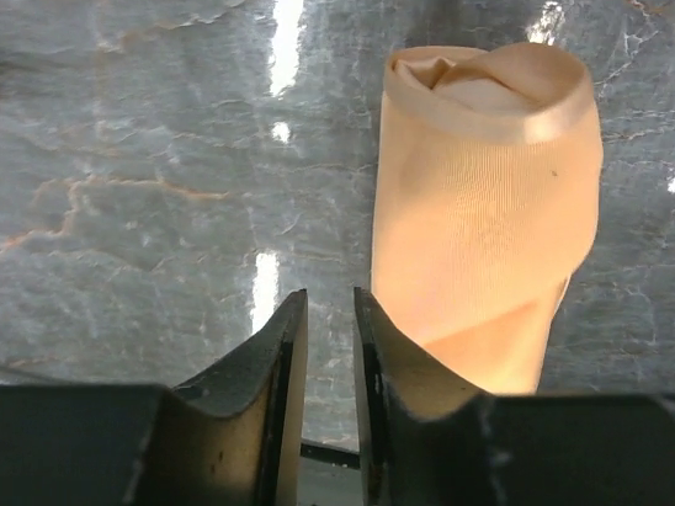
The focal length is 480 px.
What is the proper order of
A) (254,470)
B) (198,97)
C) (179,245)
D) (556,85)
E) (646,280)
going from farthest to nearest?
1. (179,245)
2. (646,280)
3. (198,97)
4. (556,85)
5. (254,470)

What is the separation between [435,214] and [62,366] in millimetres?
296

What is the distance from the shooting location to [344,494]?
0.37 m

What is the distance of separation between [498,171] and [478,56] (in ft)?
0.13

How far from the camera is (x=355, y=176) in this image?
0.21 metres

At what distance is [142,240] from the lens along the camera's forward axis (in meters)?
0.25

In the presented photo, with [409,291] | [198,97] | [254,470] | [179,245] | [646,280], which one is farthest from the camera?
[179,245]

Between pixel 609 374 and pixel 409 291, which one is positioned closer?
pixel 409 291

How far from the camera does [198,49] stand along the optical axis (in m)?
0.18

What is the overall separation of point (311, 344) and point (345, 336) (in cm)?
2.2

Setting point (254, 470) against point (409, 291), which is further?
point (409, 291)

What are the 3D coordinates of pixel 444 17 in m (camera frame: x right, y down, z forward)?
(0.037, -0.082, 0.165)

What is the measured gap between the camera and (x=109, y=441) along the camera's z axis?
3.2 cm

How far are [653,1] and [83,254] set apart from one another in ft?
0.91

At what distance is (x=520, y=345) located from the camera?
0.588 ft

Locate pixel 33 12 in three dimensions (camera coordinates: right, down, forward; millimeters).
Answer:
(-119, -94, 185)

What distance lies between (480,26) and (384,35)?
3.3 cm

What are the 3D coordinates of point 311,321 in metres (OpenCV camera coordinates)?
(-0.015, 0.038, 0.265)

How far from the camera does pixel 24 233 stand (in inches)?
10.15

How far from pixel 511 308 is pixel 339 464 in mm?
235

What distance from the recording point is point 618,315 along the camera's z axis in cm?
23.1

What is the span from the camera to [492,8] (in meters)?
0.16

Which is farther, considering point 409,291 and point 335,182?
point 335,182
